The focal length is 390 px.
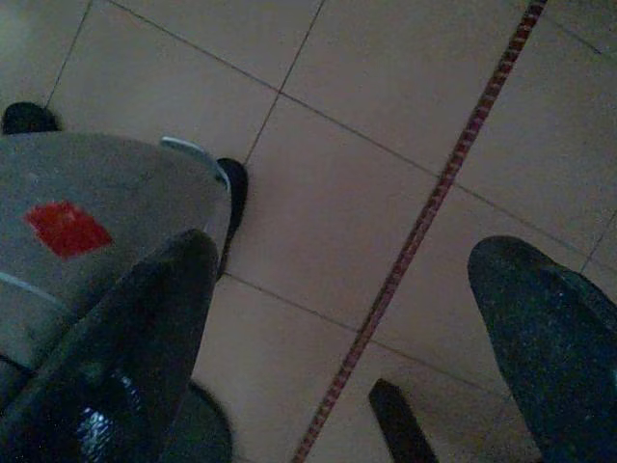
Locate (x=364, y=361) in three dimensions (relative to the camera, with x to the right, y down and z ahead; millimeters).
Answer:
(103, 239, 686)

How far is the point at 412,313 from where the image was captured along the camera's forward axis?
2.229 feet

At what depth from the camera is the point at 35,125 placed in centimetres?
55.7

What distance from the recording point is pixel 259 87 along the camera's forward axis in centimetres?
59.1

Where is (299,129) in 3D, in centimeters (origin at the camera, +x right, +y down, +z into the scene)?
(-1.2, -15.1, 60.8)

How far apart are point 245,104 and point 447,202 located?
0.366m

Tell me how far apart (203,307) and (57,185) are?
0.224ft

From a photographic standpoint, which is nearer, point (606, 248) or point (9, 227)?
point (9, 227)

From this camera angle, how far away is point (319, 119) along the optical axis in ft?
1.996

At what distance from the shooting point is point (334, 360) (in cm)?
68.2

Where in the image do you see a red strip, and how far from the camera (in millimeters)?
(435, 207), 650 millimeters

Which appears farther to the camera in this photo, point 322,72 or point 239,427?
point 239,427

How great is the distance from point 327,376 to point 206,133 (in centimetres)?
46.0

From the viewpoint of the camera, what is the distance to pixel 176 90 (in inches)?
22.85

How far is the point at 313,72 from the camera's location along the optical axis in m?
0.595

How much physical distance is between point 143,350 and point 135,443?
1.4 centimetres

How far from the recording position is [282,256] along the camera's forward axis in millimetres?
641

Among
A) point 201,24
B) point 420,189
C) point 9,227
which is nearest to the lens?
point 9,227
